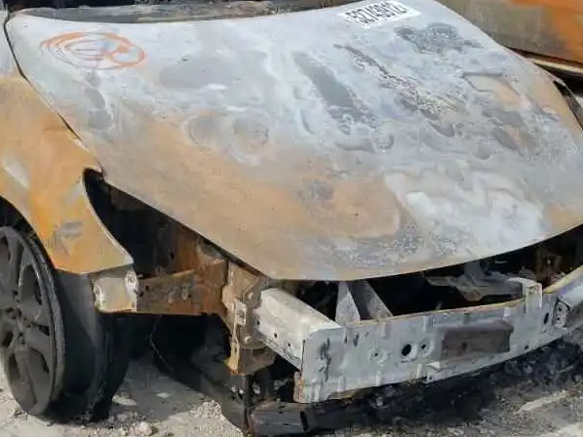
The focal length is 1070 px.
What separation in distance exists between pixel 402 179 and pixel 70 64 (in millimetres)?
1016

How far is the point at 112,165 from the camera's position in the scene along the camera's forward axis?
2847 millimetres

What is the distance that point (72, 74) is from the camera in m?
3.04

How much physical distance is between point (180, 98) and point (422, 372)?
3.33ft

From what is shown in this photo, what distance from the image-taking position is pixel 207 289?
2.85 meters

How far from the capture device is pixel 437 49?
3686mm

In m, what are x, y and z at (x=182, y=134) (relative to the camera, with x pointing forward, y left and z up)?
(2.96, 0.30, 0.23)

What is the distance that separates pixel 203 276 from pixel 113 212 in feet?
1.16

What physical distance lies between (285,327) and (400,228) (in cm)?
45

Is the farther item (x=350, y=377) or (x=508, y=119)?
(x=508, y=119)

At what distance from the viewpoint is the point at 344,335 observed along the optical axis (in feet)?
8.79

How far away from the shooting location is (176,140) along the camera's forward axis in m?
2.94

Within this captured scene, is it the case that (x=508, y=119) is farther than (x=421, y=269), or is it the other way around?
(x=508, y=119)

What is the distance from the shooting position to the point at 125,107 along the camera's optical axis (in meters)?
2.98

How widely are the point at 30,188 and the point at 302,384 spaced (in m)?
0.90

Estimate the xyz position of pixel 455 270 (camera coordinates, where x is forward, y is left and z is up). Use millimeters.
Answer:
(3087, -462, -144)

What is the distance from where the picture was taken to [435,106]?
131 inches

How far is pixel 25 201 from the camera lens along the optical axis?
2892 millimetres

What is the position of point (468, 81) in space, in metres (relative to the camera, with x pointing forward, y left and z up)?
(3.54, -0.58, 0.45)

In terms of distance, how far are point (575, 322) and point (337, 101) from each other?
0.92m

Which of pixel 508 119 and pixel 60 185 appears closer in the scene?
pixel 60 185
